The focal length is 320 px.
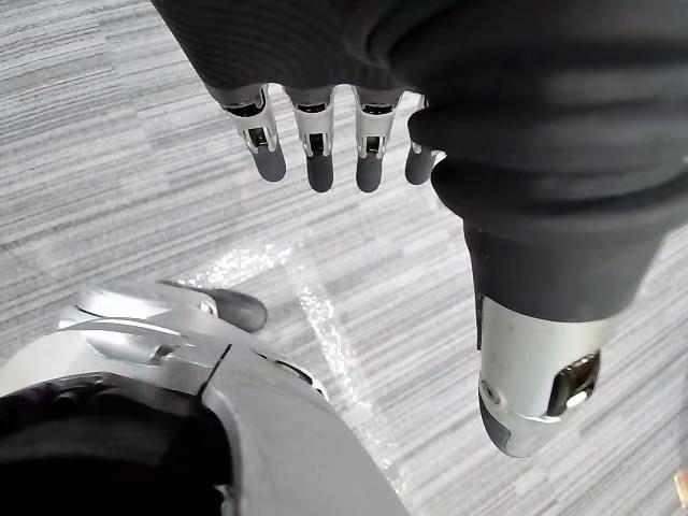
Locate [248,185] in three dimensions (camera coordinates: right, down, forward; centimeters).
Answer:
(-17.3, -13.7, 54.0)

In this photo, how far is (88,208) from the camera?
486 mm

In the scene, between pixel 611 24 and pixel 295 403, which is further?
pixel 295 403

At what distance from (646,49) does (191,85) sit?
0.62 meters

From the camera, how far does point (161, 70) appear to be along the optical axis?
514mm

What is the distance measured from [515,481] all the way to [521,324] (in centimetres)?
80.1

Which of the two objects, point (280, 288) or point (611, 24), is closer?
point (611, 24)

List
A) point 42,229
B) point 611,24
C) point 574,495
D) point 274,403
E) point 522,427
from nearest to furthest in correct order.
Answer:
point 611,24 → point 522,427 → point 274,403 → point 42,229 → point 574,495

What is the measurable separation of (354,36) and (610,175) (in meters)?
0.05

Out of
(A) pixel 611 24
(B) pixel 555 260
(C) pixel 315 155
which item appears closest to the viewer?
(A) pixel 611 24

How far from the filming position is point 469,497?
65.2cm

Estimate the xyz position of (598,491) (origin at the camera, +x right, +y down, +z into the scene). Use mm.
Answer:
(570, 522, 756)

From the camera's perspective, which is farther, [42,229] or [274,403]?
[42,229]

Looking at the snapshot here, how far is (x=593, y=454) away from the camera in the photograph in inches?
29.74

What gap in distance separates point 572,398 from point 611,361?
0.90 meters

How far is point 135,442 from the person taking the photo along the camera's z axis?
11.6 cm

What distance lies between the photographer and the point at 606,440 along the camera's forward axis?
767 mm

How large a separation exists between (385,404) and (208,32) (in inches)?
24.52

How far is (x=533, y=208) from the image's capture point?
0.194 feet

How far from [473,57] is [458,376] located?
26.47 inches

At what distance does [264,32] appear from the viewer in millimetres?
70

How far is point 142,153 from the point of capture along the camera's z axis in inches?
19.86

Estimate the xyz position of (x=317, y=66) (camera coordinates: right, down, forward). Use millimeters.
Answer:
(-9, -50, 80)
